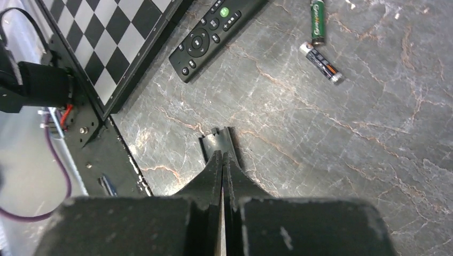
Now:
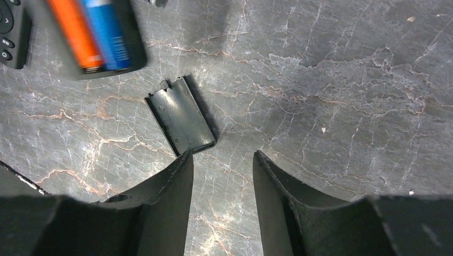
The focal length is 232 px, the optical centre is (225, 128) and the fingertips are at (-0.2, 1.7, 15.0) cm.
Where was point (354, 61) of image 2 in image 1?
out of view
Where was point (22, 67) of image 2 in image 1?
[187, 82]
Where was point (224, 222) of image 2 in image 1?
out of view
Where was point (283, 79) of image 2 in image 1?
[430, 186]
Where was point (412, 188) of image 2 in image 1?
out of view
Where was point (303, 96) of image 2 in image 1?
[447, 209]
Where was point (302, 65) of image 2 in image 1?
out of view
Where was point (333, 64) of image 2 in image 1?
out of view
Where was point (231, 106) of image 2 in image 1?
[362, 185]
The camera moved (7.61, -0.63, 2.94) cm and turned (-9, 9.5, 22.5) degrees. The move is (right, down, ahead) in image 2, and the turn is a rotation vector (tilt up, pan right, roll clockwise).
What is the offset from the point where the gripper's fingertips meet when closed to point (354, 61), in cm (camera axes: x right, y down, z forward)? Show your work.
In image 1: out of view, so can't triangulate
Depth ≈ 13.7 cm
Right of the camera = (x - centre x) · depth / focal length = (354 - 225) · 13.7 / 232 = 7.6 cm
Down from the camera = (y - centre y) · depth / focal length = (61 - 128) · 13.7 / 232 = -4.0 cm
From the fingertips = (right, down, depth) - fingertips = (7.6, -4.0, 13.7) - (-0.2, 1.7, 15.0) = (7.8, -5.7, -1.3) cm
Is that point where the fingertips would close? no
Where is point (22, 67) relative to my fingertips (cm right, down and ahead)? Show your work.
In image 1: (187, 82)
Lens distortion: small
Without the rotation = (187, 82) rotated by (9, -9.5, -22.5) degrees = (121, 68)
Parallax in x = 121 - 22 = 99 px
Pixels from centre = 121 - 225 = -104 px
Depth = (focal length · move right - pixels from centre · move ahead) / parallax = (232 · 7.61 - (-104) · 2.94) / 99 = (1765.52 - (-305.76)) / 99 = 2071.28 / 99 = 20.9 cm
Right of the camera ≈ -18.5 cm
Down from the camera ≈ -5.6 cm
From the fingertips = (right, down, depth) - fingertips = (-18.5, -5.6, 20.9) - (-0.2, 1.7, 15.0) = (-18.3, -7.3, 5.9) cm
Is that point where the fingertips would close? no
